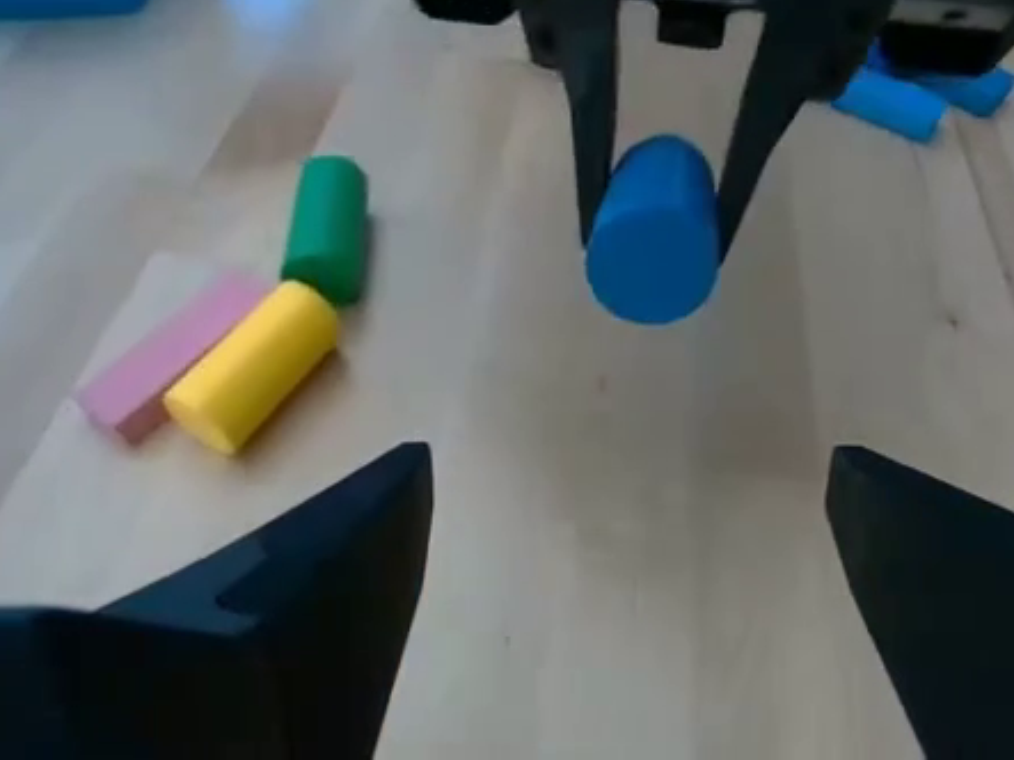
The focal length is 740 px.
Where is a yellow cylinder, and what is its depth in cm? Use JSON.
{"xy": [234, 385], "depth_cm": 25.1}
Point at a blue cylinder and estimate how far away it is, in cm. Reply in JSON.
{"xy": [653, 259], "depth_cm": 16.1}
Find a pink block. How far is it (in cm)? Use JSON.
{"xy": [117, 401], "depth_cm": 25.9}
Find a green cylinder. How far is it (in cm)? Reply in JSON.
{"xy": [326, 248], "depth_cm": 28.7}
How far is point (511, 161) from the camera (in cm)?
36.6
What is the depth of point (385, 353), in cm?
29.4
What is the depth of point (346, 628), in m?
0.075
